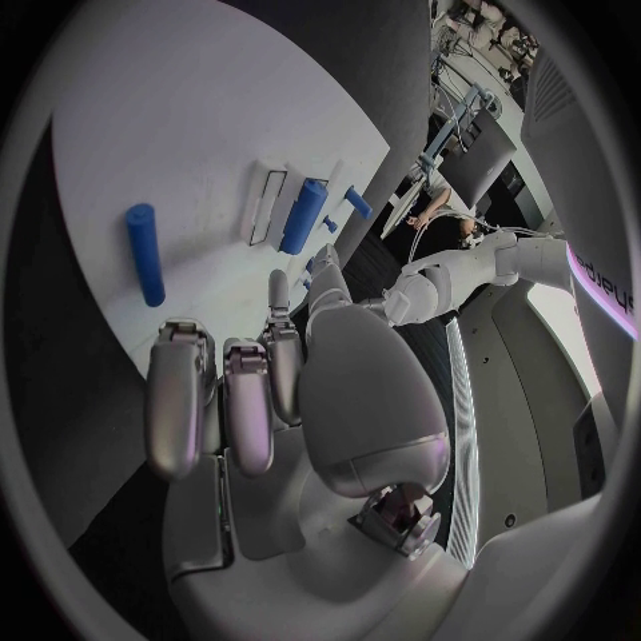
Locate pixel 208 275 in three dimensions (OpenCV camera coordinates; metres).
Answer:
(-0.088, -0.029, 0.131)

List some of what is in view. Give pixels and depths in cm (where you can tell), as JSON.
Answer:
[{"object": "blue block", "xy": [303, 215], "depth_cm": 14.2}, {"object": "loose blue cylinder", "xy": [143, 253]}]

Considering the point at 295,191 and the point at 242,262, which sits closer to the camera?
the point at 295,191

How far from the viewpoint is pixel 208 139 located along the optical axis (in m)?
0.062

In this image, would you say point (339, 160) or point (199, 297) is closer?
point (199, 297)

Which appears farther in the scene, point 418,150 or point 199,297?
point 418,150

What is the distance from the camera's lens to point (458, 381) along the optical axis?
70.21 inches

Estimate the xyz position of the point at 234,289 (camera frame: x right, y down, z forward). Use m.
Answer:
(-0.086, -0.026, 0.177)

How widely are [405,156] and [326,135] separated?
39.1 cm

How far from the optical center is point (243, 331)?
0.928ft

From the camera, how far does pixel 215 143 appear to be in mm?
67

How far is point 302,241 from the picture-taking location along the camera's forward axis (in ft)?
0.533

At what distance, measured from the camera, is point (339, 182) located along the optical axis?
192 mm

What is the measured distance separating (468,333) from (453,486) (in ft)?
5.565

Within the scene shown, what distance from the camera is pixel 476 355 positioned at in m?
1.686

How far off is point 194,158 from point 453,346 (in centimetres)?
301.9

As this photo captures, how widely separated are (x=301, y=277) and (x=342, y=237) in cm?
17.4

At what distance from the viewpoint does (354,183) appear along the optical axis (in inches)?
9.14
